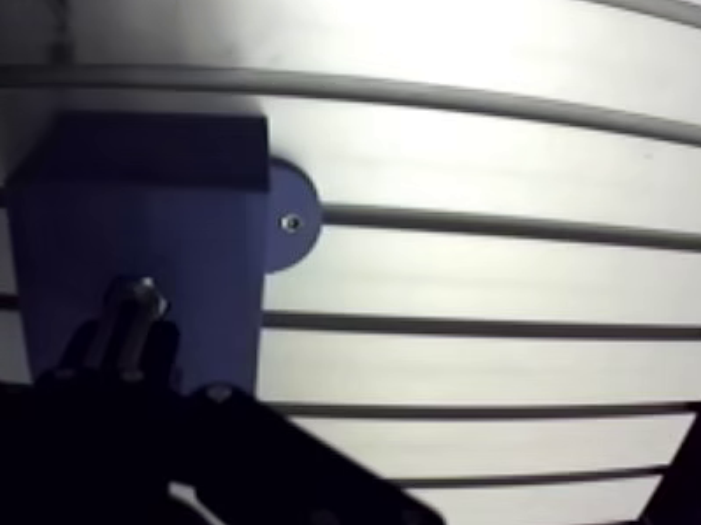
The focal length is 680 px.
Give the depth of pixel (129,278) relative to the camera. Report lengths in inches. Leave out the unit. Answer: 7.1
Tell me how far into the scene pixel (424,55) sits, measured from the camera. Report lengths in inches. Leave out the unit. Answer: 9.1
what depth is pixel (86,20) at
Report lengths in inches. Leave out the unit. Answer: 8.3
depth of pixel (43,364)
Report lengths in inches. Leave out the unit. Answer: 7.6
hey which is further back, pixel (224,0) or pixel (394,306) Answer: pixel (394,306)
